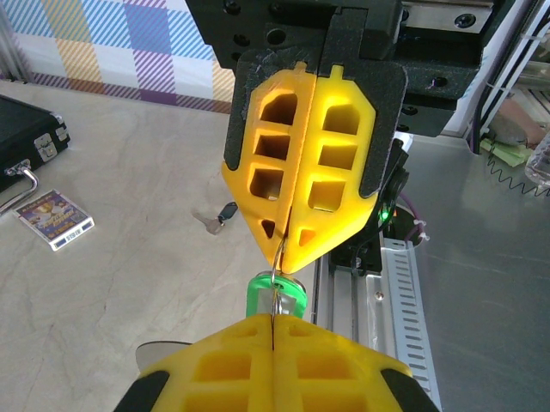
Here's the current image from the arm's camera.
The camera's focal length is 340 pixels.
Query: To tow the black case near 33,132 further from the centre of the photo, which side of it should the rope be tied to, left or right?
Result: left
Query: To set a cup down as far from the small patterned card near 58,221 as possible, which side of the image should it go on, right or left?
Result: right
